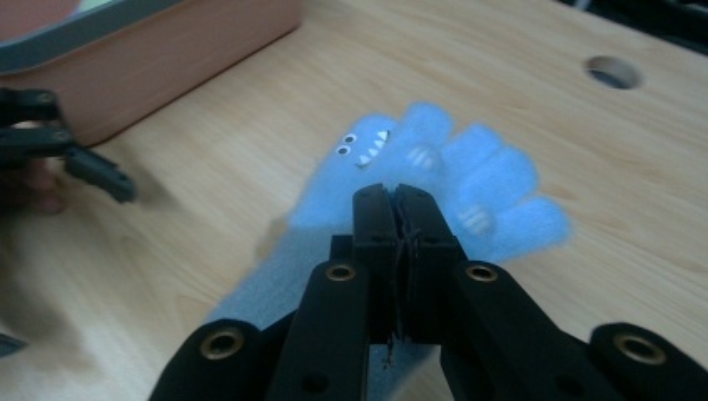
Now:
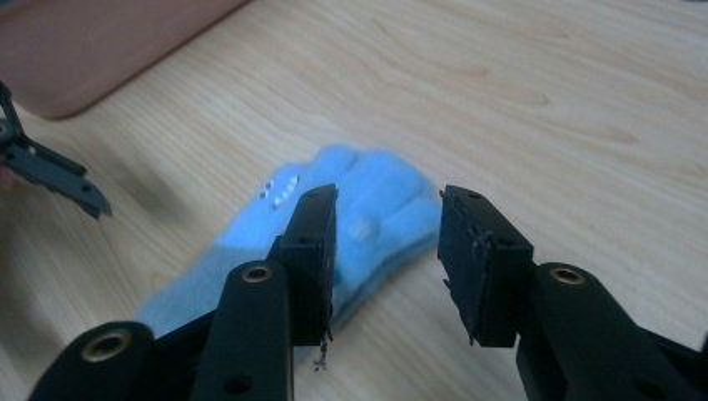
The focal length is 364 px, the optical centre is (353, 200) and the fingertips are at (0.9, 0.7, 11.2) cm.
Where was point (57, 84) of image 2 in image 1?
[88, 117]
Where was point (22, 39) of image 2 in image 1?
[68, 80]
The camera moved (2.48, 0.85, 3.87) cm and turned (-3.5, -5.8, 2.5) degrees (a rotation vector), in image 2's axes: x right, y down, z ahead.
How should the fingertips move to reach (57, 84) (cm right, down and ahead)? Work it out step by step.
In image 1: (88, 117)
Lens distortion: small
Without the rotation = (88, 117) rotated by (3.5, 5.8, -2.5) degrees = (134, 110)
Disparity in x = 134 − 57 = 77 px
Pixels from centre = 134 − 353 = -219 px
Depth = (focal length × move right − pixels from centre × move ahead) / disparity = (364 × 2.48 − (-219) × 3.87) / 77 = (902.72 − (-847.53)) / 77 = 1750.25 / 77 = 22.7 cm
Right of the camera ≈ -18.6 cm
Down from the camera ≈ -7.3 cm
Offset = (right, down, depth) − fingertips = (-18.6, -7.3, 22.7) − (0.9, 0.7, 11.2) = (-19.5, -8.0, 11.5) cm
Between the fingers? no
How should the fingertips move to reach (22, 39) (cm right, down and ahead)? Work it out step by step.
In image 1: (68, 80)
Lens distortion: small
Without the rotation = (68, 80) rotated by (3.5, 5.8, -2.5) degrees = (113, 76)
Disparity in x = 113 − 22 = 91 px
Pixels from centre = 113 − 353 = -240 px
Depth = (focal length × move right − pixels from centre × move ahead) / disparity = (364 × 2.48 − (-240) × 3.87) / 91 = (902.72 − (-928.8)) / 91 = 1831.52 / 91 = 20.1 cm
Right of the camera = (x − centre x) × depth / focal length = (22 − 353) × 20.1 / 364 = -18.3 cm
Down from the camera = (y − centre y) × depth / focal length = (39 − 200) × 20.1 / 364 = -8.9 cm
Offset = (right, down, depth) − fingertips = (-18.3, -8.9, 20.1) − (0.9, 0.7, 11.2) = (-19.2, -9.6, 8.9) cm
Between the fingers? no
